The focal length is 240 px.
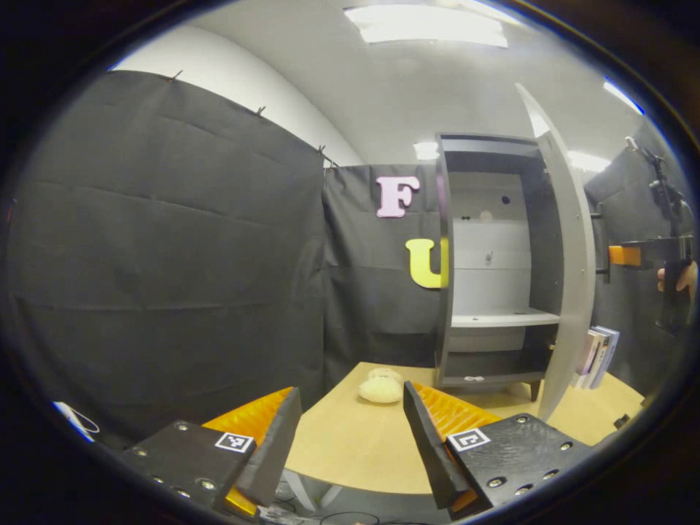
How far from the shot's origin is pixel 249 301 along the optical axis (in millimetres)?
905

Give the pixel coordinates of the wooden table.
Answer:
(345, 459)

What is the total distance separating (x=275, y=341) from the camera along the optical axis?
0.989m

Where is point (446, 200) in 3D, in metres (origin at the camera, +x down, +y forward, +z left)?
(-0.197, 0.588, -0.269)

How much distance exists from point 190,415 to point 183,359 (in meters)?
0.275

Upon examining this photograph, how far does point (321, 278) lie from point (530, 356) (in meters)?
1.171

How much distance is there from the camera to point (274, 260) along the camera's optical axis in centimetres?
106.6

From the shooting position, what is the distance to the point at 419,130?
8.126 feet

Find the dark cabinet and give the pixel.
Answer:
(443, 262)

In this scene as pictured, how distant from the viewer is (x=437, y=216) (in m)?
1.364

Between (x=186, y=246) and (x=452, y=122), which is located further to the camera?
(x=452, y=122)

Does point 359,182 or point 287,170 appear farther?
point 359,182

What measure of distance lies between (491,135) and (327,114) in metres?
2.380

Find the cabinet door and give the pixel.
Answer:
[577, 262]

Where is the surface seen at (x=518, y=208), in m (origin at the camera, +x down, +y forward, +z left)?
(-0.259, 0.773, -0.716)

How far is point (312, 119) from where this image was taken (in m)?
1.978

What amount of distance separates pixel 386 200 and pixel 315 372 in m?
1.287

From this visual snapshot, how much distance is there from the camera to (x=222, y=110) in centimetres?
75.9

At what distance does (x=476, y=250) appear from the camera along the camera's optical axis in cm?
83.3

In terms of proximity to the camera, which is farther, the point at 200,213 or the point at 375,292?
the point at 375,292
